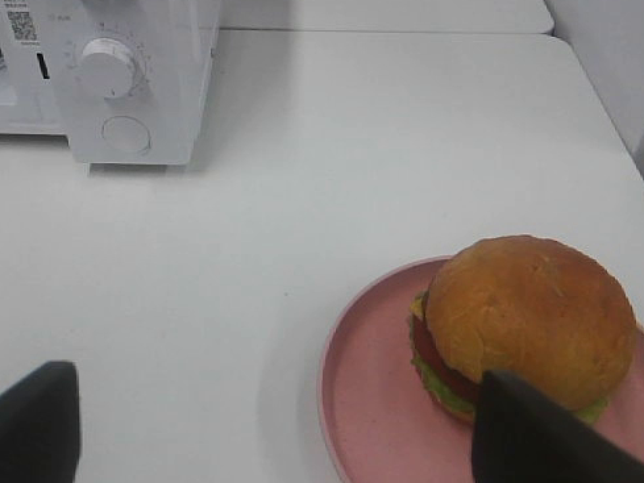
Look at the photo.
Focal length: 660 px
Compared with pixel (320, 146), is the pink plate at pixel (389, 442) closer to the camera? Yes
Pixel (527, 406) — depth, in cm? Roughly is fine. About 11 cm.
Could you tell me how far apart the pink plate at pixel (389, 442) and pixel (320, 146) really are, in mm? I get 277 mm.
